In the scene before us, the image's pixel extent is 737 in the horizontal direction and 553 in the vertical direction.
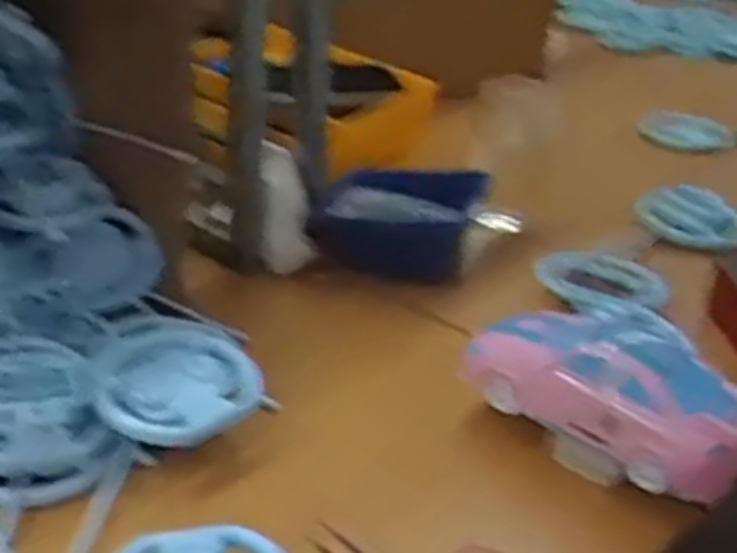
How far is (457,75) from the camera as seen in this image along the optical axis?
1.322 metres

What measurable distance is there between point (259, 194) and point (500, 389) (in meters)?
0.295

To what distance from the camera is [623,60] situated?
4.904ft

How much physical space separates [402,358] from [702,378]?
255 millimetres

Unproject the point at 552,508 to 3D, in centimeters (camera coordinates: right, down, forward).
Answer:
(13.2, 16.7, 73.8)

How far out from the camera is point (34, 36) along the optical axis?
761mm

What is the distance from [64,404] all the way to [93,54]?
0.860 feet

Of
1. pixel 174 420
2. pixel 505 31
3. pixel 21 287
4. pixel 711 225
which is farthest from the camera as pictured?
pixel 505 31

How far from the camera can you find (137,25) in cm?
70.7

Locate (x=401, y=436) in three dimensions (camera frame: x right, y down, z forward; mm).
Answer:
(24, 120, 767)

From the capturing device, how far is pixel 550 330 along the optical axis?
684 mm

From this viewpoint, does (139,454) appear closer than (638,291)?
Yes

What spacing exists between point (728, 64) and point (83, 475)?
1.122 metres

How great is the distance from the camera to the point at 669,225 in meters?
0.931

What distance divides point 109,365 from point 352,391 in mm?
189

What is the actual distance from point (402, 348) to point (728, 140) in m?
0.555

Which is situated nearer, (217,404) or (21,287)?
(217,404)

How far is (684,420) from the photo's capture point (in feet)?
1.955

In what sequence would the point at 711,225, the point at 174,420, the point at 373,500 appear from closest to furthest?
the point at 174,420 < the point at 373,500 < the point at 711,225

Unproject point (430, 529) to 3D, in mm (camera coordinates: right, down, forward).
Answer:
(48, 195, 789)

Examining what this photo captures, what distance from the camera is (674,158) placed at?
1.126 meters

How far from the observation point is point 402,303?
0.849 meters

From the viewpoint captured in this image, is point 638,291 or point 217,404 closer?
point 217,404
